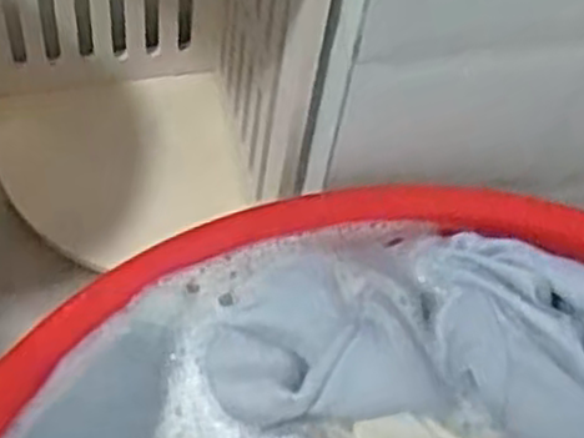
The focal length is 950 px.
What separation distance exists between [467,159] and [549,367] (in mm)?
142

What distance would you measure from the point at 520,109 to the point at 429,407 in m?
0.17

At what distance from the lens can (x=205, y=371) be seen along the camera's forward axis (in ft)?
1.61

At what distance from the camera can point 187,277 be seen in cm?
51.8

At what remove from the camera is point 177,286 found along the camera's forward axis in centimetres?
51.4

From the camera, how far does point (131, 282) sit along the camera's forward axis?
508mm

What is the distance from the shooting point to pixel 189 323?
49.8 cm

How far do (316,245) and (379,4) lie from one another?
0.15 meters

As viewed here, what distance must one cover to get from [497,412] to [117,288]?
201 mm

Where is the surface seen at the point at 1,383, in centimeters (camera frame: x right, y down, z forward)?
(-14.7, 8.3, 47.9)

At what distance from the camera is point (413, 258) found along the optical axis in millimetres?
545

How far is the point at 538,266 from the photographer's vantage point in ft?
1.74

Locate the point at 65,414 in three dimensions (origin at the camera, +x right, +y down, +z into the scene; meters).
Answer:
(-0.110, 0.094, 0.464)

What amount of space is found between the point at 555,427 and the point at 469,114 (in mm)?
167

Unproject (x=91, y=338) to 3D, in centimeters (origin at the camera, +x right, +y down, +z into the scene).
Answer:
(-10.5, 6.2, 49.4)

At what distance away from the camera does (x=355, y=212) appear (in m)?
0.55

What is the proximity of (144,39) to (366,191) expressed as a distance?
0.964ft

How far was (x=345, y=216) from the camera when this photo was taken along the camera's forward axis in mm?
550
